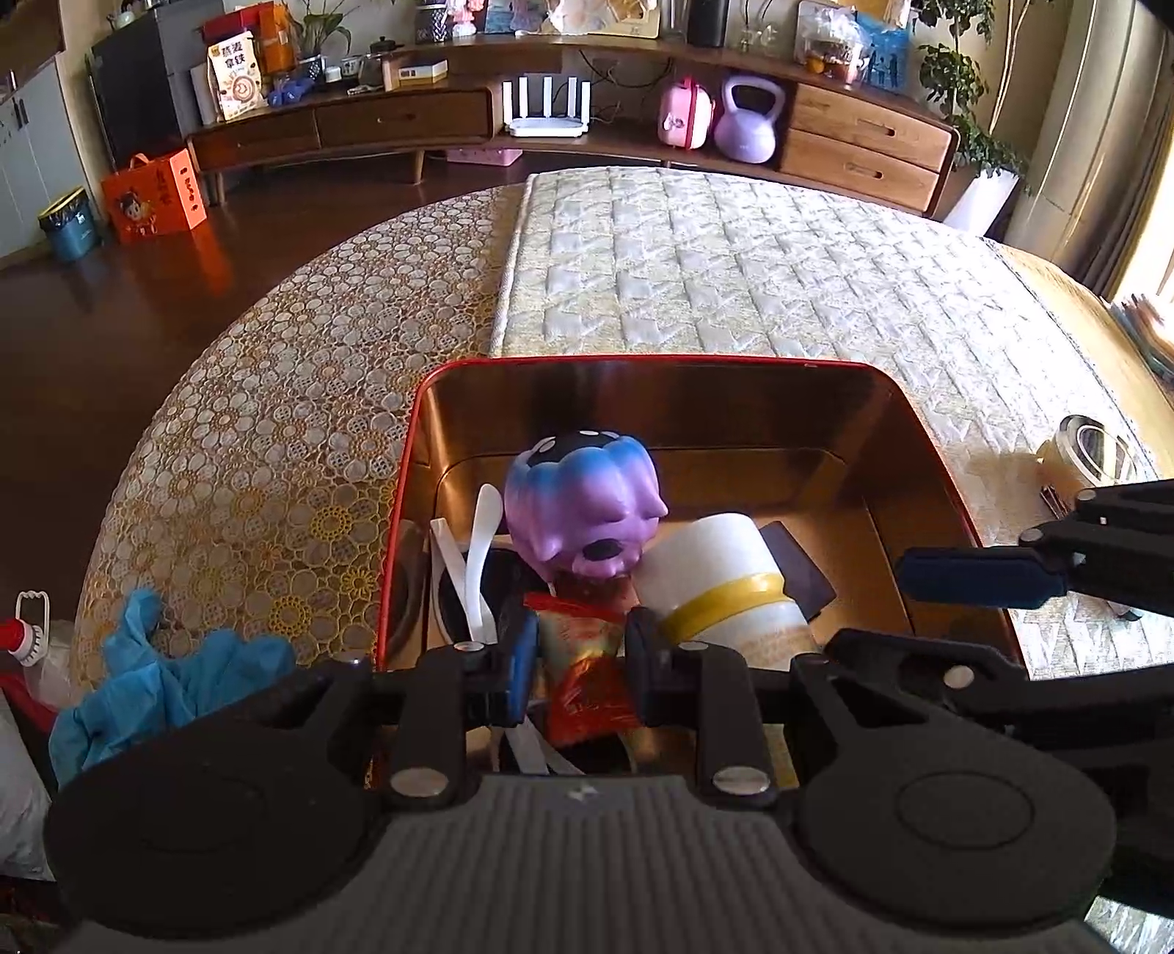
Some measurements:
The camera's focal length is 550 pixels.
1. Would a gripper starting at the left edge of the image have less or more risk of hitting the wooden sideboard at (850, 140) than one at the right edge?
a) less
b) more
a
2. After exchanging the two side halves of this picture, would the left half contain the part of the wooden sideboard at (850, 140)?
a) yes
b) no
a
